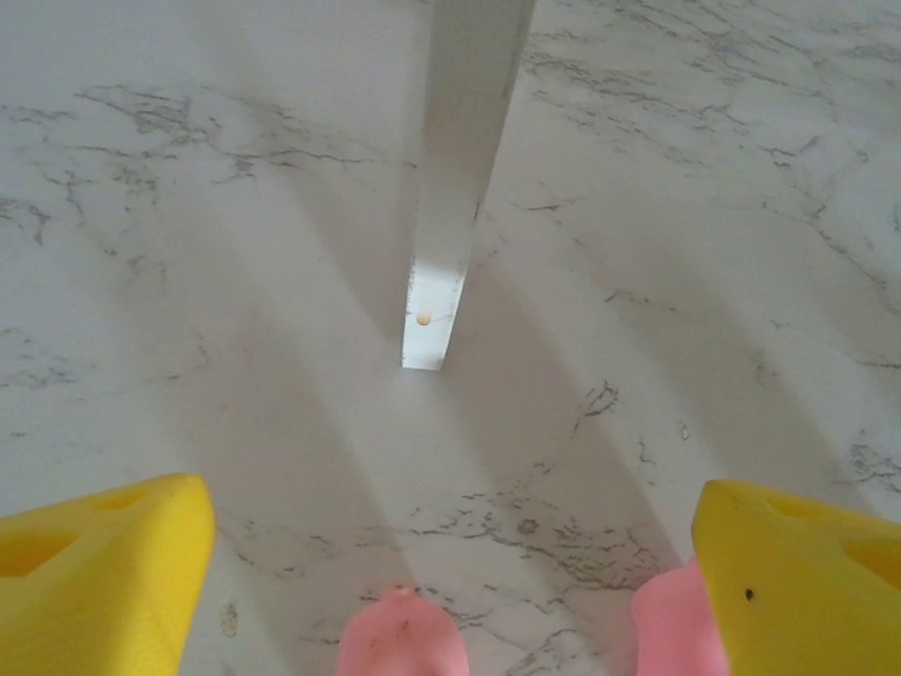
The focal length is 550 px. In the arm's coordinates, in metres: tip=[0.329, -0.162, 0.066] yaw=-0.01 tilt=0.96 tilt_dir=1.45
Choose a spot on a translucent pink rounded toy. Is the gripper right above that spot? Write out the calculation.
Translucent pink rounded toy: at (399, 637)
Where the gripper would land: (421, 535)
Gap right in the picture: about -0.006 m
Gap up in the picture: about -0.022 m
Picture right, in the arm's axes = (cos(yaw), sin(yaw)) = (cos(-0.01), sin(-0.01)) = (1.000, -0.010)
Picture up, in the arm's axes = (-sin(yaw), cos(yaw)) = (0.010, 1.000)
Move = gap right * picture right + gap up * picture up = -0.006 * (1.000, -0.010) + (-0.022) * (0.010, 1.000) = (-0.006, -0.022) m
New position = tip + move = (0.329, -0.162) + (-0.006, -0.022) = (0.323, -0.184) m
Distance to move = sqrt((-0.006)^2 + (-0.022)^2) = 0.023 m
Lined up (within 0.02 m)? 0.023 >= 0.02, so no
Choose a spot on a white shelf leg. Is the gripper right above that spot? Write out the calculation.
White shelf leg: at (476, 34)
Where the gripper would land: (421, 535)
Gap right in the picture: about -0.005 m (as if seen from straight overhead; perspective puts the point's pixel right of the landing spot)
Gap up in the picture: about 0.049 m
Picture right, in the arm's axes = (cos(yaw), sin(yaw)) = (cos(-0.01), sin(-0.01)) = (1.000, -0.010)
Picture up, in the arm's axes = (-sin(yaw), cos(yaw)) = (0.010, 1.000)
Move = gap right * picture right + gap up * picture up = -0.005 * (1.000, -0.010) + 0.049 * (0.010, 1.000) = (-0.005, 0.049) m
New position = tip + move = (0.329, -0.162) + (-0.005, 0.049) = (0.324, -0.113) m
Distance to move = sqrt((-0.005)^2 + 0.049^2) = 0.049 m
Lined up (within 0.02 m)? 0.049 >= 0.02, so no
